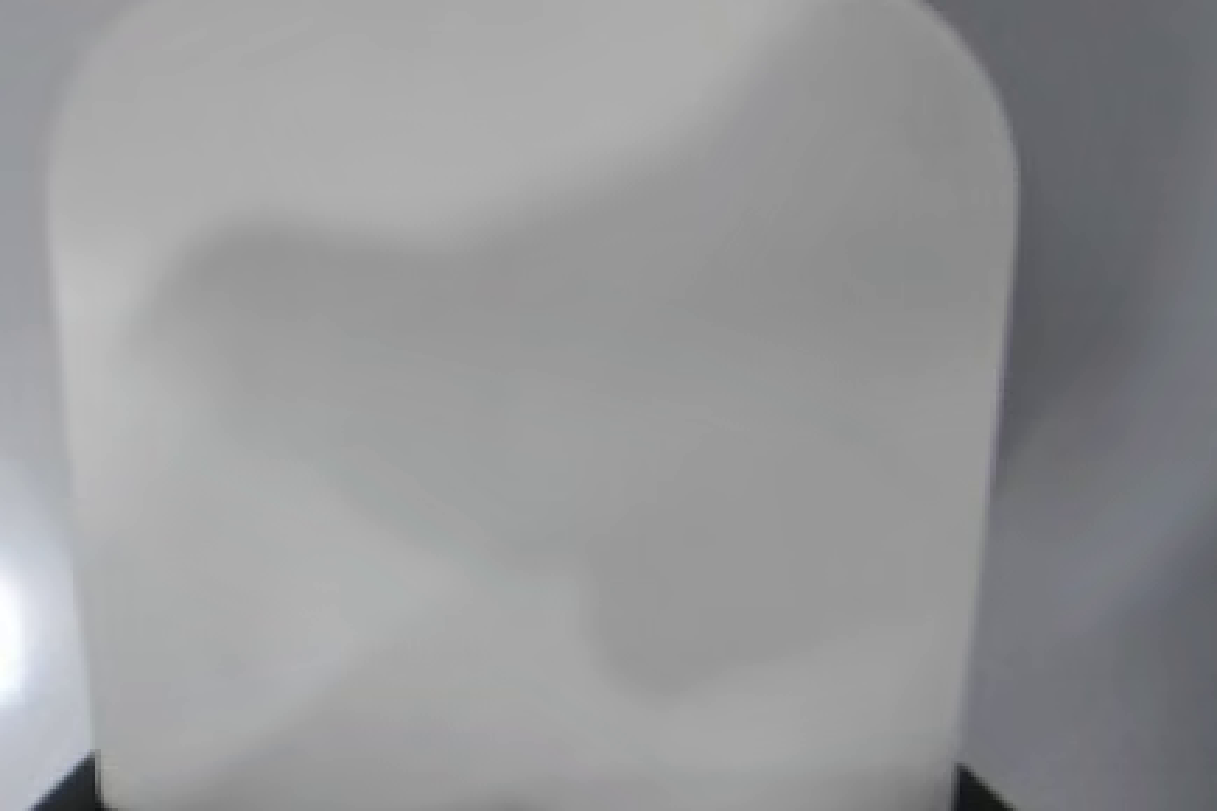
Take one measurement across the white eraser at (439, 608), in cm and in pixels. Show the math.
Real span ≈ 6.0 cm
Edge pixels: (85, 608), (974, 608)
Apparent span = 974 - 85 = 889 px
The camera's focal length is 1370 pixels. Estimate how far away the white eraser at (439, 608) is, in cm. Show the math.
Depth = focal length × real span / apparent span = 1370 × 6.0 / 889 = 9.2 cm
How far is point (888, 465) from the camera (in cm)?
8.8
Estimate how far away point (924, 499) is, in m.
0.089
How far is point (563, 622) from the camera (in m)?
0.092
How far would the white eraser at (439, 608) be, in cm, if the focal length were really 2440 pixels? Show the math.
Depth = focal length × real span / apparent span = 2440 × 6.0 / 889 = 16.5 cm
